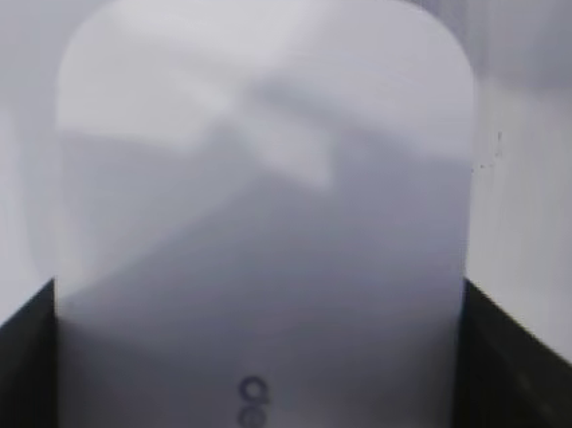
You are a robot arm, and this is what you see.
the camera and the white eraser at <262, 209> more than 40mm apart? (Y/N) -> Y
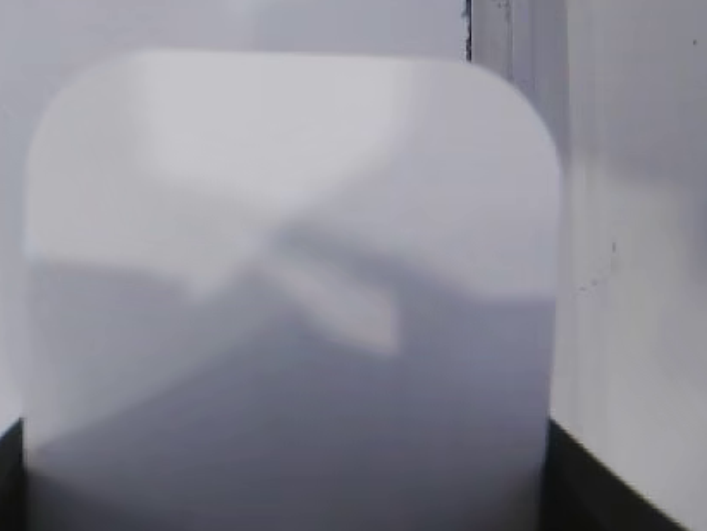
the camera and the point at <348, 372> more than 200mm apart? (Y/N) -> N
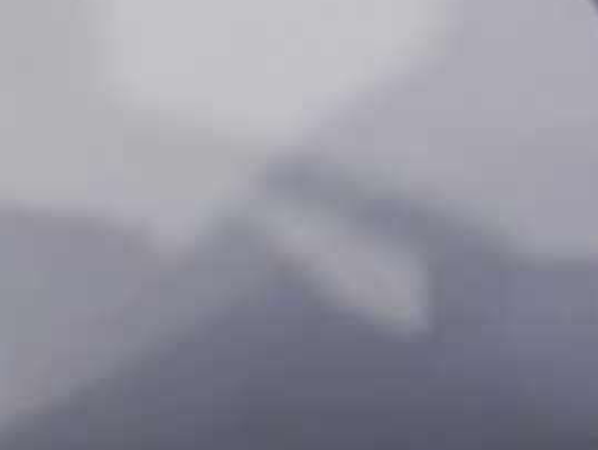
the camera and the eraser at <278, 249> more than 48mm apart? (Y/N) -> Y
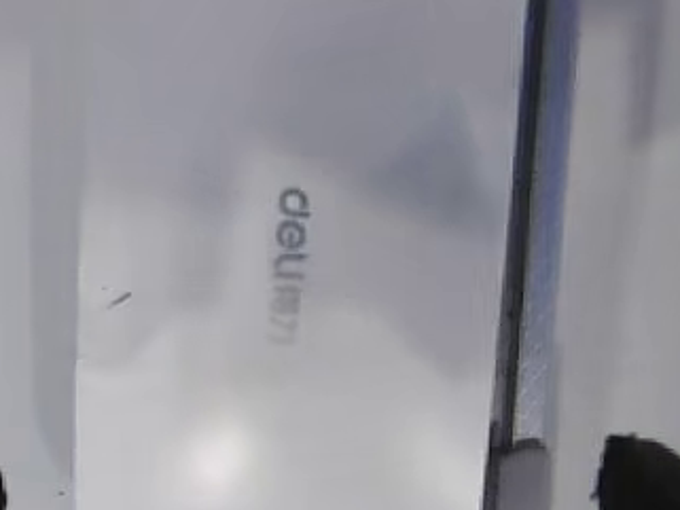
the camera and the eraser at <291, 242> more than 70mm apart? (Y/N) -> Y
